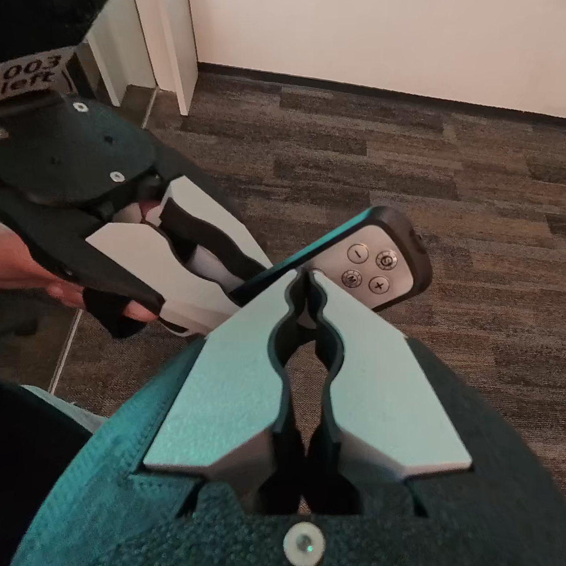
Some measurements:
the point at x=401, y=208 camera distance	1.7 meters
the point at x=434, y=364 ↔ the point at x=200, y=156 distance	1.9 meters
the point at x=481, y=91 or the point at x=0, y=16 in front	the point at x=0, y=16
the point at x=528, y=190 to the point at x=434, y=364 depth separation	1.8 meters
